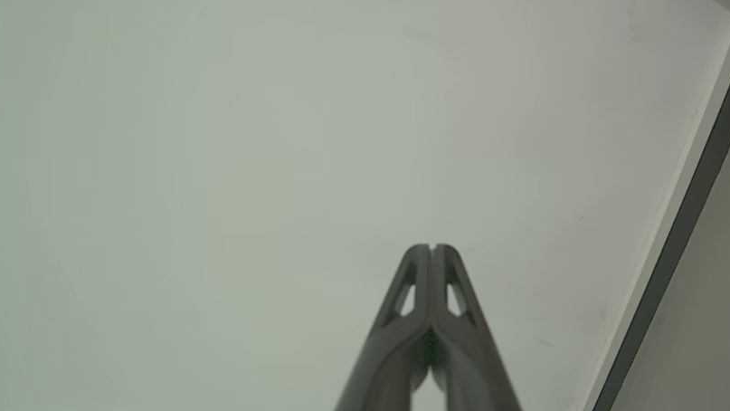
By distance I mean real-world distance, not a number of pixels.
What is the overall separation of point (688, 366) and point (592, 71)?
50.4 centimetres

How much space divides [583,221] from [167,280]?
2.253 feet

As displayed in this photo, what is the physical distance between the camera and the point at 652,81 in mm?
554

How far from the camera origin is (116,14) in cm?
58.9

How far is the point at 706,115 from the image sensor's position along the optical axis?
21.91 inches

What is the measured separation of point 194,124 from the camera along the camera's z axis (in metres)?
0.648

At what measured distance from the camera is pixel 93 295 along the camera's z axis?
803 mm

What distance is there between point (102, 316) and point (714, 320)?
100.7 cm

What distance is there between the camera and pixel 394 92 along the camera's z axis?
60.1 cm

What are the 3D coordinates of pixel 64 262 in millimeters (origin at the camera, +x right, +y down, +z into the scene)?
(-474, 92, 772)

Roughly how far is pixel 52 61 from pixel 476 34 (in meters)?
0.535

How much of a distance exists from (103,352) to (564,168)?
2.849 ft

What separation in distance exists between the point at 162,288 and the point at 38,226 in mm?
195

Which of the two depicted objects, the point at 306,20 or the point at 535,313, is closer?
the point at 306,20

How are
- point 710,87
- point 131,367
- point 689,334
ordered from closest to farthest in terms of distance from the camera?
point 710,87, point 689,334, point 131,367

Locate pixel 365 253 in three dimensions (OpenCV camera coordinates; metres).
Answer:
(0.000, 0.079, 0.727)

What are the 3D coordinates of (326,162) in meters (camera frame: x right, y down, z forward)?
(-0.054, -0.061, 0.658)

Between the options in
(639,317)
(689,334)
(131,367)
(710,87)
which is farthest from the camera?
(131,367)

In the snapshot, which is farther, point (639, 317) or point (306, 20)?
point (639, 317)

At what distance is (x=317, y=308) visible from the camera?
0.789m

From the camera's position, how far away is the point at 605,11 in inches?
20.59

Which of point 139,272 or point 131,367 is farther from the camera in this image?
point 131,367

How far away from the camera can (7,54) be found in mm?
620
